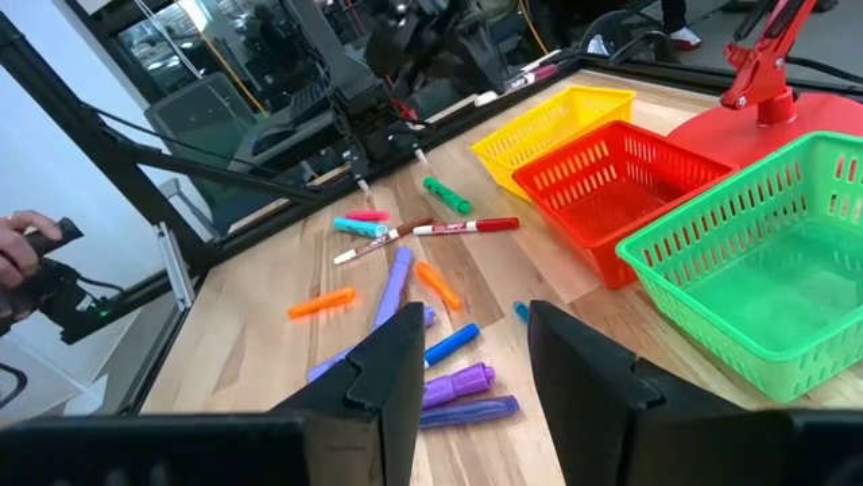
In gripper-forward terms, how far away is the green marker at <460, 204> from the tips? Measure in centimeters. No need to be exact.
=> 41 centimeters
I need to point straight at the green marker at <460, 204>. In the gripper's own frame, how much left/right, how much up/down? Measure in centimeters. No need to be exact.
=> right by 1 centimeter, down by 9 centimeters
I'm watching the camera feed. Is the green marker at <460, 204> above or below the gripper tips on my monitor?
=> above
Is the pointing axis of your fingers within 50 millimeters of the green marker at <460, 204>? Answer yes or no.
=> no
